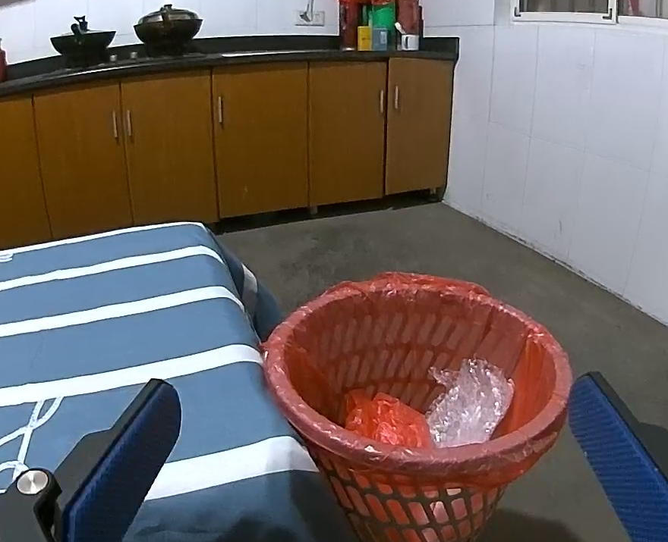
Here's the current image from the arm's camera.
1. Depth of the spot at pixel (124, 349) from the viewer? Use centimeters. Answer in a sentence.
The spot at pixel (124, 349) is at a depth of 42.7 cm.
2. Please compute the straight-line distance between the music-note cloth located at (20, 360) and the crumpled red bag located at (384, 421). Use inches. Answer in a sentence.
Taking depth into account, the music-note cloth located at (20, 360) and the crumpled red bag located at (384, 421) are 15.1 in apart.
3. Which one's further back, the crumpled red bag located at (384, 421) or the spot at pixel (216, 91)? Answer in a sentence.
Of the crumpled red bag located at (384, 421) and the spot at pixel (216, 91), the one farther from the camera is the spot at pixel (216, 91).
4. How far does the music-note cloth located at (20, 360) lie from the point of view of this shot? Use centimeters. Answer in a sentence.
Along the camera's viewing axis, the music-note cloth located at (20, 360) is 39.7 cm out.
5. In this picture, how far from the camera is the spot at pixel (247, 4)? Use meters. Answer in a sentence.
The distance between the lens and the spot at pixel (247, 4) is 2.110 m.
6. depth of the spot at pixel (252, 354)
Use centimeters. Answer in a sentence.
From the lens, the spot at pixel (252, 354) is about 43.3 cm away.
